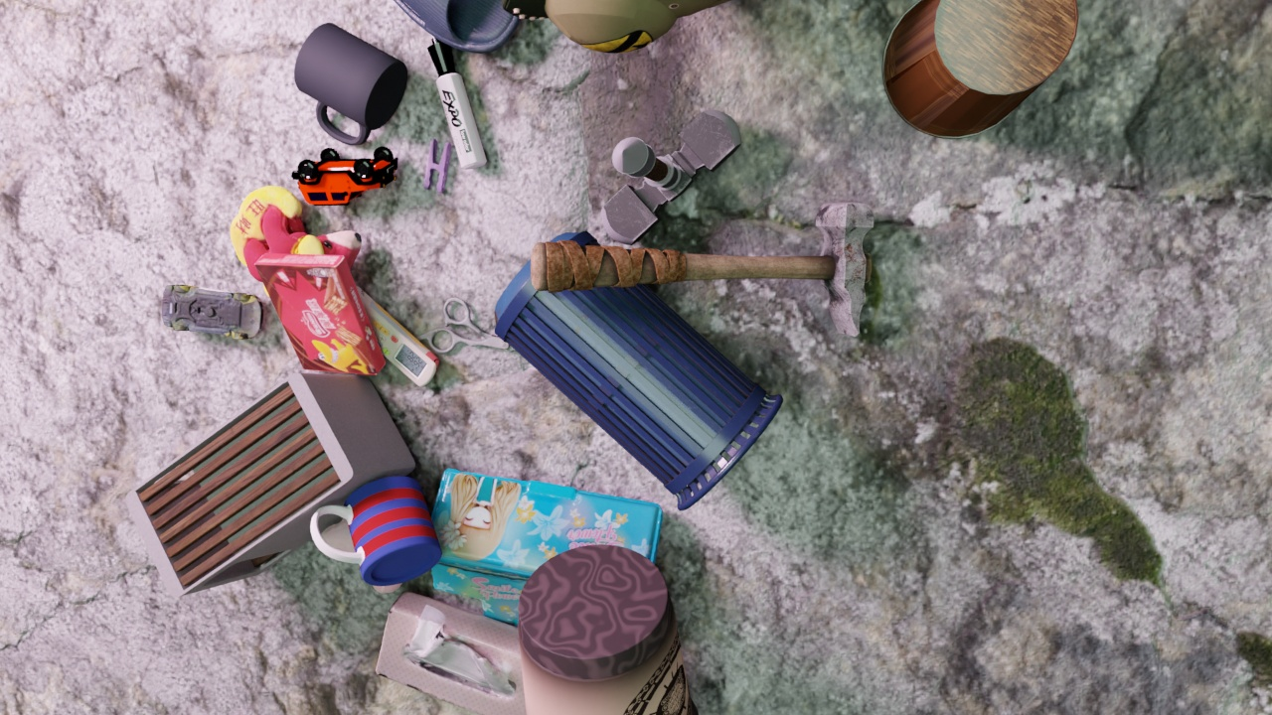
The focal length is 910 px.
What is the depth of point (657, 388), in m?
0.77
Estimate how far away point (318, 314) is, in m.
0.88
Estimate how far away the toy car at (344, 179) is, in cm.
89.0
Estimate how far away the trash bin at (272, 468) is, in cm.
90.3
